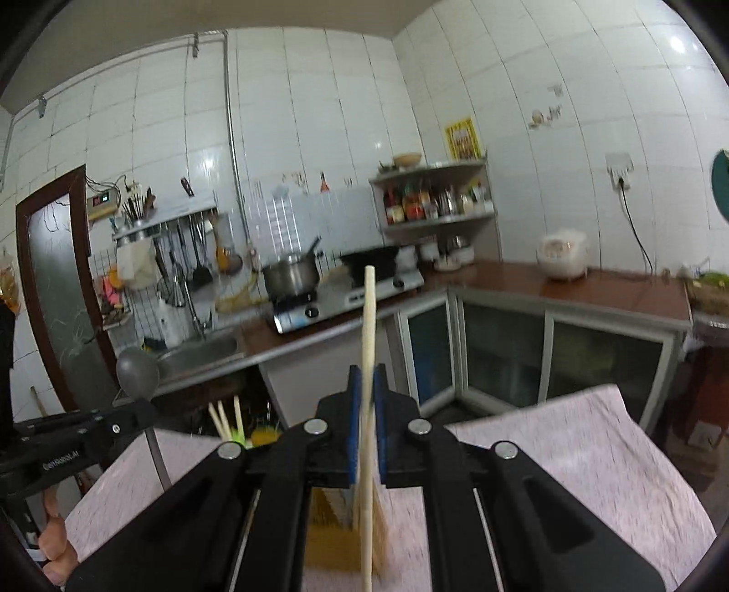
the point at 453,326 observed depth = 134.7 centimetres.
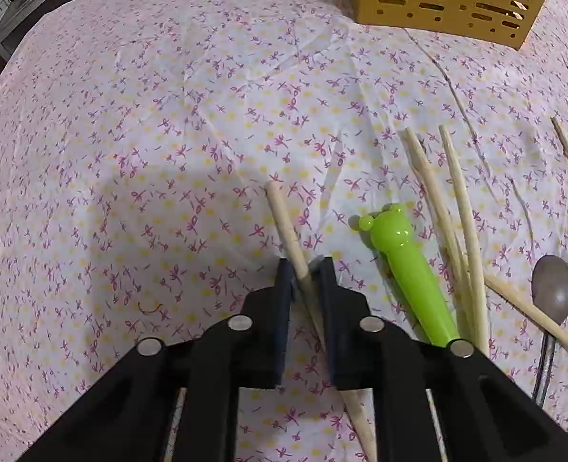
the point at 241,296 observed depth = 12.6 centimetres.
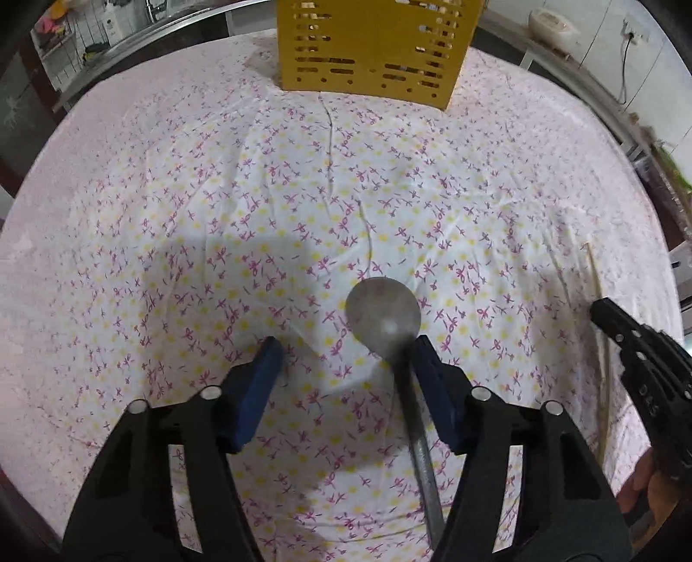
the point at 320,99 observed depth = 18.4 centimetres.
